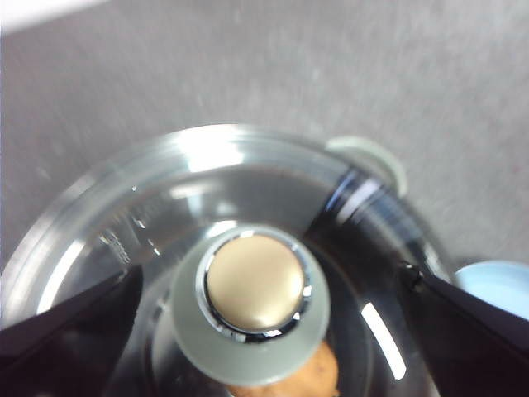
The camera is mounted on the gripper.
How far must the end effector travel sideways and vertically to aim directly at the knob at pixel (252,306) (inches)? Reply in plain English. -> I'd say 0.3 inches left and 0.7 inches down.
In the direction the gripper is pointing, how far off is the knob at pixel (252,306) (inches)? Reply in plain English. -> The knob at pixel (252,306): 0.3 inches.
